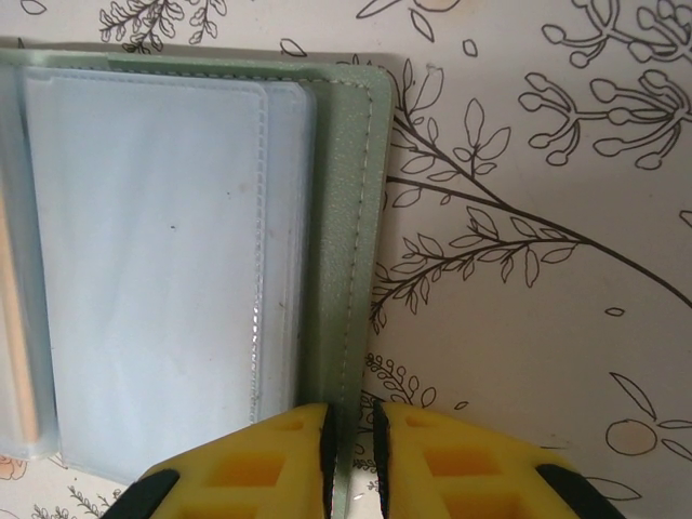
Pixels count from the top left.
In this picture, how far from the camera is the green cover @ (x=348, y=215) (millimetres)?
Somewhere near 79mm.
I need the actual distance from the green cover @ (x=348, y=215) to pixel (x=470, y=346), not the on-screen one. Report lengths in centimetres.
Just about 3.5cm.
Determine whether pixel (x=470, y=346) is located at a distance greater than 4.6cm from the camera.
Yes.
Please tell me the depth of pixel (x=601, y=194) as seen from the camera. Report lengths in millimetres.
About 71mm.
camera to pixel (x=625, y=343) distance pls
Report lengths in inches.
Somewhere near 3.0in.
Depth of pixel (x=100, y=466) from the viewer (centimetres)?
Somewhere near 10.7cm.
